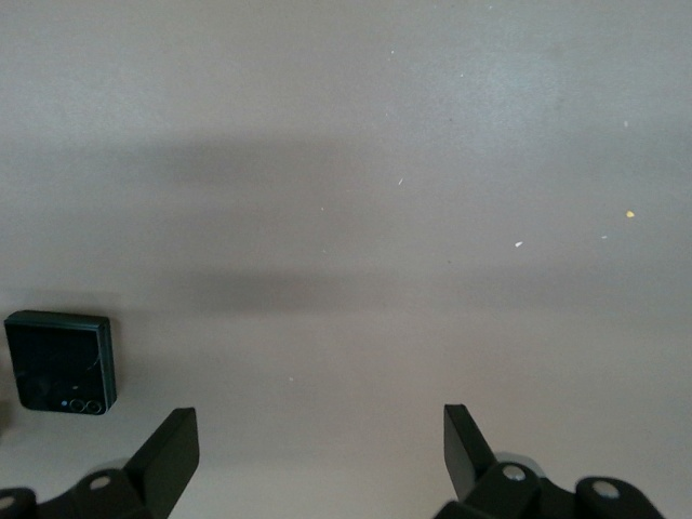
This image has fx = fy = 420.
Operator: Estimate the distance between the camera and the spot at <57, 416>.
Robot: approximately 361 millimeters
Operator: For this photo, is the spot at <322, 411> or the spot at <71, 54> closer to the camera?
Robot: the spot at <71, 54>
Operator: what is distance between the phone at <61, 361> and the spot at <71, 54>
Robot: approximately 225 millimeters
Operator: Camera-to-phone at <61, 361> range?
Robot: approximately 325 millimeters
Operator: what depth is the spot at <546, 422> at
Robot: approximately 354 millimeters
